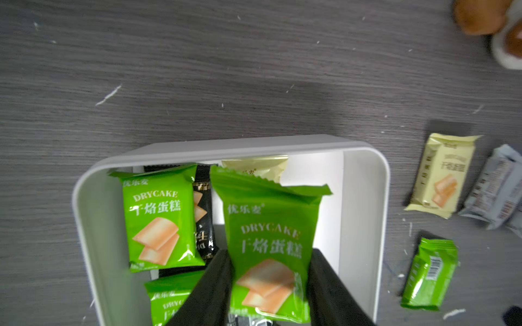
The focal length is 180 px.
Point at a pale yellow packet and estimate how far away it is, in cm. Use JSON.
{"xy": [448, 151], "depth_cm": 17.3}
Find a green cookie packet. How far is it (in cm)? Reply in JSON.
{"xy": [158, 194], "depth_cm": 12.1}
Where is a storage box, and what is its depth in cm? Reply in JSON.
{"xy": [339, 162], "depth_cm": 17.1}
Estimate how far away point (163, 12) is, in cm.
13.1
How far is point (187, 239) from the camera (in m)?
0.129
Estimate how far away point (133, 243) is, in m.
0.122
